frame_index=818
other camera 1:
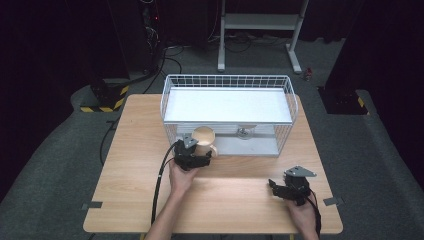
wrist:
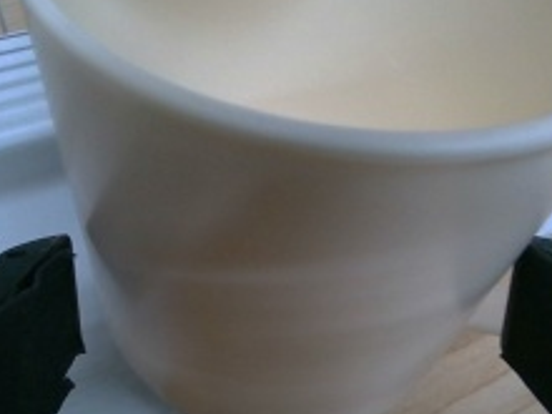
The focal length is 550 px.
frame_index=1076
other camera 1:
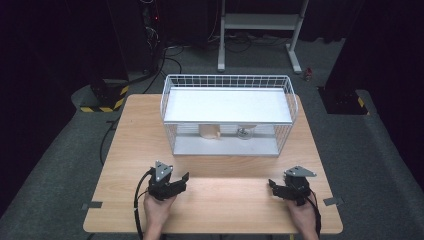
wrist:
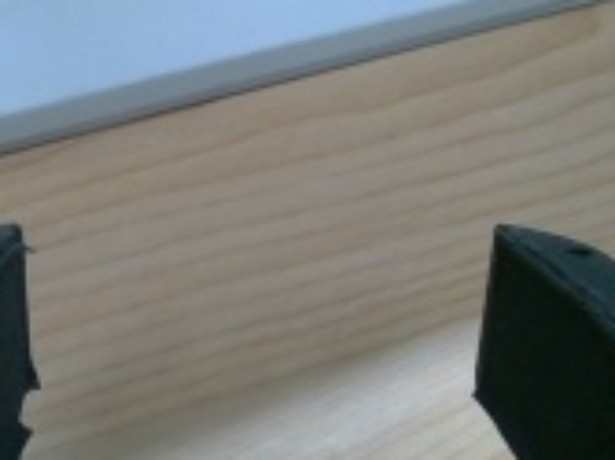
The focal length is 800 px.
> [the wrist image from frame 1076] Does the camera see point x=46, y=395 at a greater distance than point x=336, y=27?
No
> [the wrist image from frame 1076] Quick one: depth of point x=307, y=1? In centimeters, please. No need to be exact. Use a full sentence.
The camera depth at point x=307, y=1 is 22cm.
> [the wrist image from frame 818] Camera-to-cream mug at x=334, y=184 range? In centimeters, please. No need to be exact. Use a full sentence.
The distance between the lens and the cream mug at x=334, y=184 is 5cm.
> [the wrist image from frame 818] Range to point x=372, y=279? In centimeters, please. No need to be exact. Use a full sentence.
The camera sees point x=372, y=279 at a depth of 6cm.
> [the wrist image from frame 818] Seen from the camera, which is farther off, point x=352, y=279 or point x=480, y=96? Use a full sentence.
Depth comparison of point x=352, y=279 and point x=480, y=96: the farther is point x=480, y=96.
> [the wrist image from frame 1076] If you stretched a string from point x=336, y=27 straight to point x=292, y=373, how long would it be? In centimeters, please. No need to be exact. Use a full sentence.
Taking depth into account, point x=336, y=27 and point x=292, y=373 are 10cm apart.
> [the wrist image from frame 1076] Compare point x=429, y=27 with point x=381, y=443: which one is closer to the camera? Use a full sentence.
Measured from the camera, the closer of point x=429, y=27 and point x=381, y=443 is point x=381, y=443.
